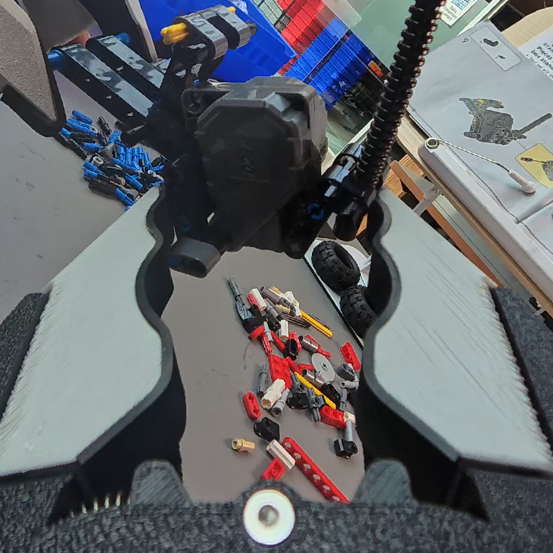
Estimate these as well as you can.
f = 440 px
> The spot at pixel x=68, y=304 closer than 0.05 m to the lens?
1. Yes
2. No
2. No
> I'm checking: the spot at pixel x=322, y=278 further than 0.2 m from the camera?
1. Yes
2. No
1. Yes
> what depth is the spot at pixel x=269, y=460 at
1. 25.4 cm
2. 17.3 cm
1. 25.4 cm
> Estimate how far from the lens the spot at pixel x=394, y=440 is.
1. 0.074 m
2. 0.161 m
1. 0.074 m
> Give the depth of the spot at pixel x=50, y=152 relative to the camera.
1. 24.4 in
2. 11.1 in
2. 11.1 in
